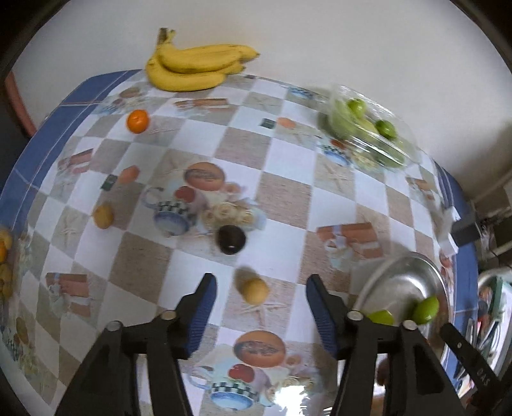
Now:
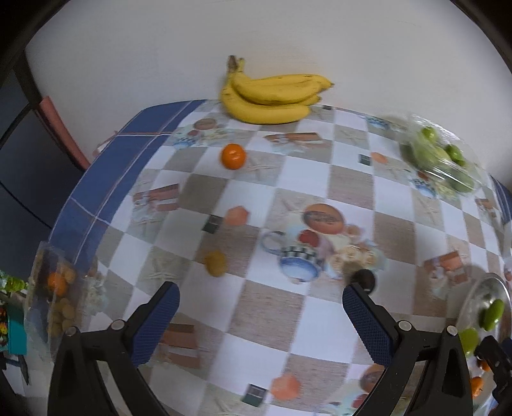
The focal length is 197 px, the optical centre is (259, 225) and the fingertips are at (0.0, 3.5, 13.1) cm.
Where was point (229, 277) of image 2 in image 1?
[113, 230]
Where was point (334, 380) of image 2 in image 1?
[203, 342]
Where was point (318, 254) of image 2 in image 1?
[190, 209]
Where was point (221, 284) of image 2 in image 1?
[106, 236]
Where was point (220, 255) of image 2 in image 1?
[106, 209]
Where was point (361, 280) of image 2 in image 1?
[226, 237]
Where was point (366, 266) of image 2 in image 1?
[240, 224]
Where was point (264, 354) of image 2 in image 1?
[135, 303]
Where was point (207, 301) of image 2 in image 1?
[95, 252]
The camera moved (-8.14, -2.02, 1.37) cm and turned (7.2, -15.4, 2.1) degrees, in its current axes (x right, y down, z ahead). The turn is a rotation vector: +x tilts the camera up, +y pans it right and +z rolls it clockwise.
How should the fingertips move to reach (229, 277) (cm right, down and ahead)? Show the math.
Same point in image 1: (113, 230)
Lens distortion: too large to triangulate
Estimated depth ~ 20.4 cm
Right of the camera ~ -3.2 cm
Down from the camera ~ 5.6 cm
From the fingertips = (right, down, depth) - fingertips = (-3.2, 5.6, 20.4) - (0.0, 3.5, 13.1) = (-3.2, 2.1, 7.3) cm
Is that point where the fingertips would close? no
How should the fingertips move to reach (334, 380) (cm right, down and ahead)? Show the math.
Same point in image 1: (203, 342)
Lens distortion: too large to triangulate
Estimated depth ~ 13.9 cm
Right of the camera ~ 7.4 cm
Down from the camera ~ 15.4 cm
From the fingertips = (right, down, depth) - fingertips = (7.4, 15.4, 13.9) - (0.0, 3.5, 13.1) = (7.4, 11.9, 0.8) cm
Is that point where the fingertips would close? no
